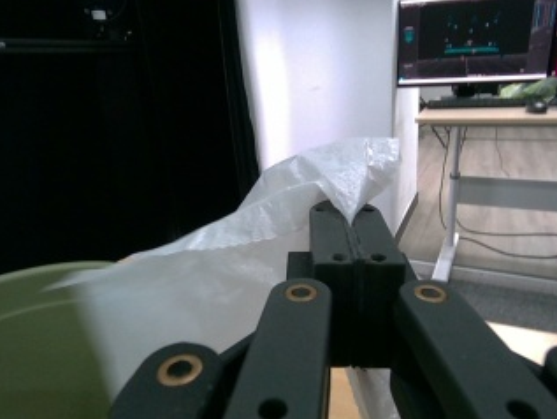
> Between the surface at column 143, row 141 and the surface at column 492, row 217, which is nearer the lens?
the surface at column 143, row 141
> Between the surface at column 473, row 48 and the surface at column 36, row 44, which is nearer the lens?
the surface at column 36, row 44
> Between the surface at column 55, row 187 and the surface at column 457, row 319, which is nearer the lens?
the surface at column 457, row 319
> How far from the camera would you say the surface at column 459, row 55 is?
~5.1 ft
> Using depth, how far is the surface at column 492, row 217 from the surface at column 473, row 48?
~3.6 ft
